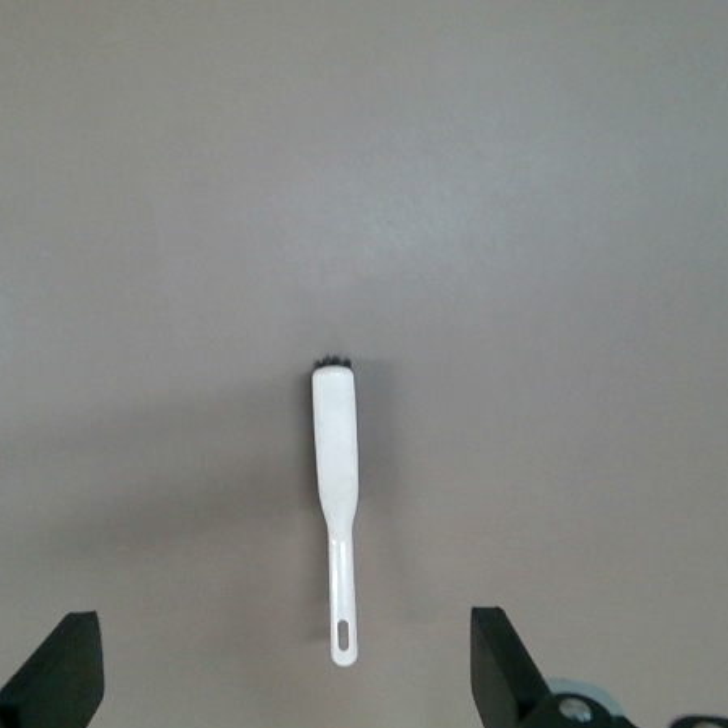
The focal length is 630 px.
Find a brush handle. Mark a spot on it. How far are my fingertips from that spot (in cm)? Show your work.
Where the fingertips would meet: at (287, 620), depth ~ 16.4 cm
Brush handle: at (341, 547), depth ~ 61.2 cm
Forward = object depth - fingertip depth = 61.2 - 16.4 = 44.8 cm
Right of the fingertips ~ 2.3 cm
Down from the fingertips ~ 9.2 cm
Straight-line distance = sqrt(forward**2 + right**2 + down**2) = sqrt(44.8**2 + 2.3**2 + 9.2**2) = 45.8 cm
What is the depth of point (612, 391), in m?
0.624
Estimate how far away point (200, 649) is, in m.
0.673
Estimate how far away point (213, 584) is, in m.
0.661
